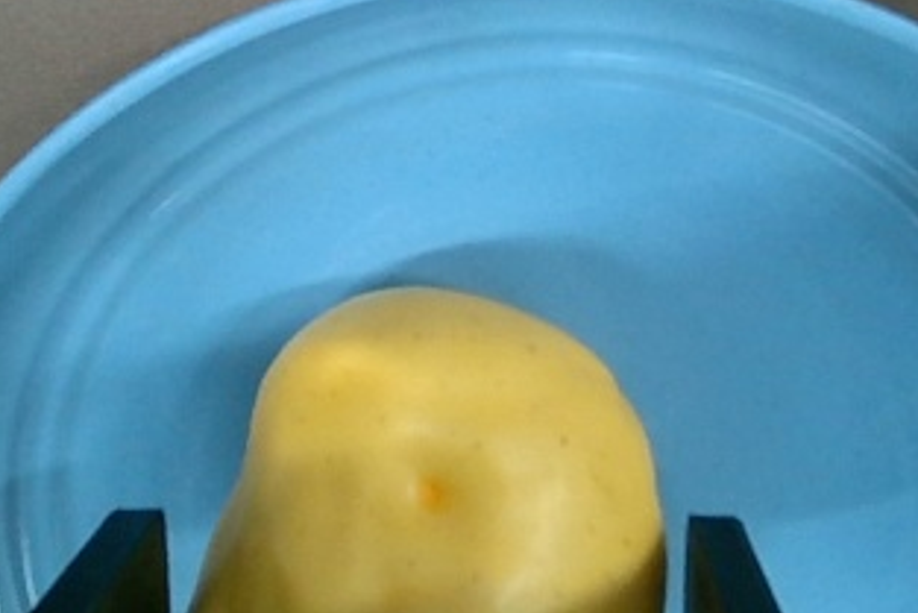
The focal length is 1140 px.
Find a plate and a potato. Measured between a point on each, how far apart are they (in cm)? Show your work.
Plate: pixel (913, 291), depth ≈ 16.4 cm
Potato: pixel (429, 541), depth ≈ 13.0 cm
Gap across the image ≈ 7.2 cm
Depth gap = 16.4 - 13.0 = 3.4 cm
Straight-line distance = sqrt(gap across the image^2 + depth gap^2) = sqrt(7.2^2 + 3.4^2) = 8.0 cm
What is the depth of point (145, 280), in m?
0.16
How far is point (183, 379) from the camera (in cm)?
16.8
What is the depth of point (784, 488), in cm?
17.5
